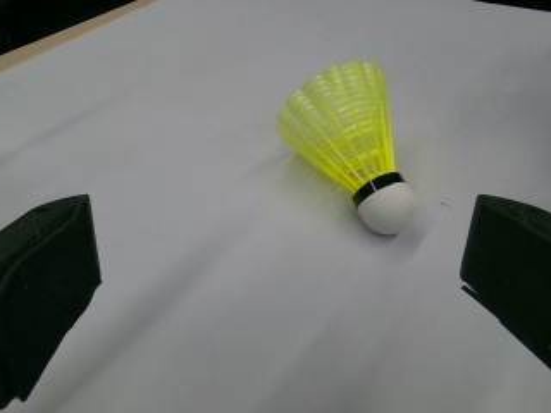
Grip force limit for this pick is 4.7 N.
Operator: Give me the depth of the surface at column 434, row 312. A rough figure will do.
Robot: 0.16 meters.
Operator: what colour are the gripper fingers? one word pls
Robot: Black
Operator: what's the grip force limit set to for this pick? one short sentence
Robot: The grip force limit is 4.7 N.
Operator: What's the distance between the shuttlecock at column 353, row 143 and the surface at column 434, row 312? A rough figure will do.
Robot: 0.08 meters.
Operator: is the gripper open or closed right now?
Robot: Open, jaws wide apart
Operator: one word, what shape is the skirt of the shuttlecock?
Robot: Cone
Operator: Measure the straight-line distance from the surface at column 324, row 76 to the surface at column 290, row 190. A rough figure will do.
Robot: 0.06 meters.
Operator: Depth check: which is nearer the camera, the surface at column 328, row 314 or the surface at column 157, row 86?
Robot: The surface at column 328, row 314.
